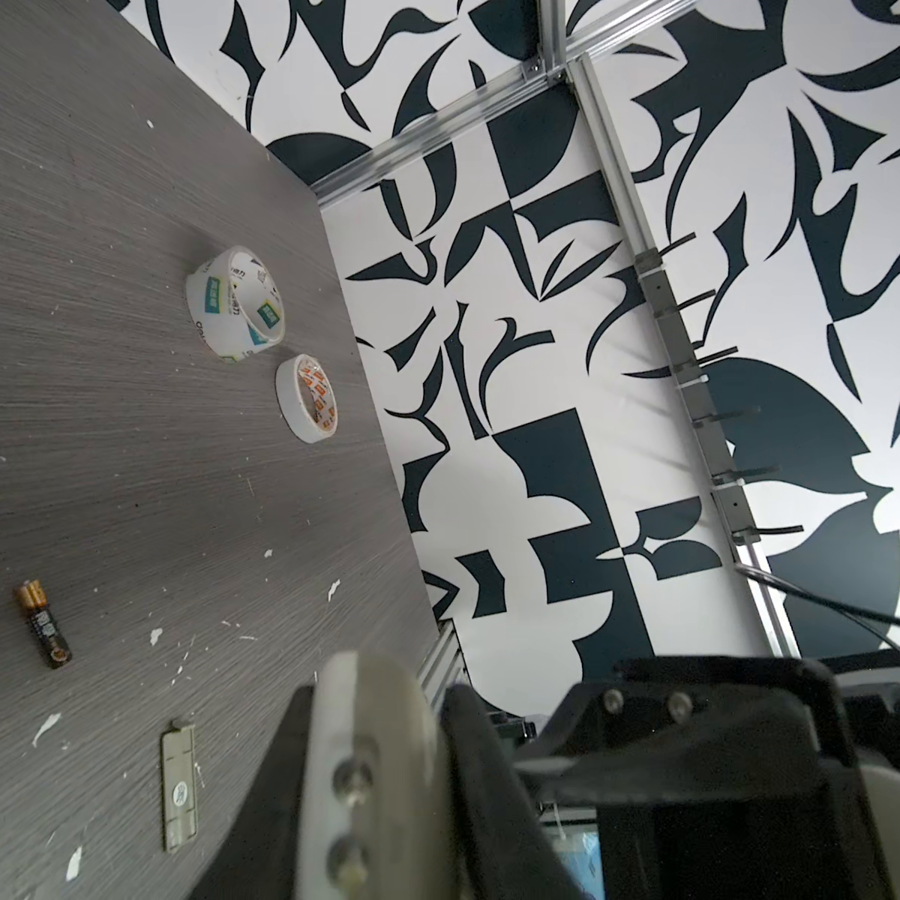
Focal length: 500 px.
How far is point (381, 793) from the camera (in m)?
0.06
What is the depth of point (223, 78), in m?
0.62
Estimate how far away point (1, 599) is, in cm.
24.2
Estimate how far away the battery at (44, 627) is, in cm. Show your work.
Real size: about 4.3 cm
Opposite edges: (24, 583), (62, 664)
Size in pixels = sqrt((62 - 24)^2 + (664 - 583)^2) = 89 px
Depth = focal length * real size / size in pixels = 500 * 4.3 / 89 = 24.2 cm
